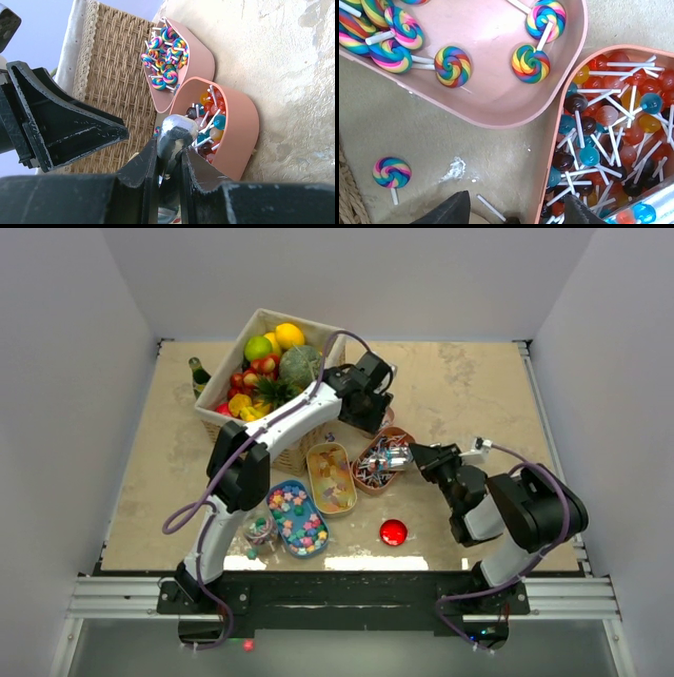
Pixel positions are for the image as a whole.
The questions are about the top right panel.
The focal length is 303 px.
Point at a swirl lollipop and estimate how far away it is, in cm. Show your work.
Location: (391, 172)
Endpoints: (382, 186), (407, 165)
Apparent size = √((407 − 382)² + (186 − 165)²) = 33 px
Real size ≈ 2.5 cm
Distance = focal length × real size / apparent size = 303 × 2.5 / 33 = 23.0 cm
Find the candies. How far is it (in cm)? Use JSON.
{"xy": [613, 123], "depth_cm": 20.3}
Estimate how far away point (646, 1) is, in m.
0.206
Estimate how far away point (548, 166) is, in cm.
19.2
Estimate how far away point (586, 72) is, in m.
0.201
